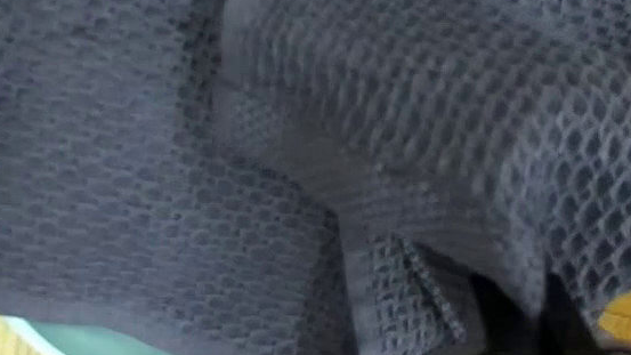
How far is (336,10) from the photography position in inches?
7.37

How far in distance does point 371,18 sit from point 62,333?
5.06 inches

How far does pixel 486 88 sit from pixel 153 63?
0.306 feet

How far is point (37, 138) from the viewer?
8.49 inches

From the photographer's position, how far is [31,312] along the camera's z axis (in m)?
0.231

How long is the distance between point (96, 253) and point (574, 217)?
130 mm

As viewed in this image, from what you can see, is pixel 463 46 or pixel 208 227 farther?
pixel 208 227

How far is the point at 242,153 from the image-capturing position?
0.218 m

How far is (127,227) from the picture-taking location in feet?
0.740

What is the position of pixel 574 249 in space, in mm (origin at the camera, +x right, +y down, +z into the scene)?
(51, 14, 159)

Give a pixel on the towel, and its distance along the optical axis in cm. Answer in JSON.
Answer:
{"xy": [85, 121], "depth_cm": 21.5}

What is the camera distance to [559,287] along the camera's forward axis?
0.153m

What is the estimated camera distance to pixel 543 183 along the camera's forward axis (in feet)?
0.503

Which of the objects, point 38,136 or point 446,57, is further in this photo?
point 38,136

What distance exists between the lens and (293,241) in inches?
9.00

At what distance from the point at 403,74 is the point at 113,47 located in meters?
0.080

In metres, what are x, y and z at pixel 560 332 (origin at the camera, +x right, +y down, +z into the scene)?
(0.041, 0.026, 0.136)

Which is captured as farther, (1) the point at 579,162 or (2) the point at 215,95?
(2) the point at 215,95
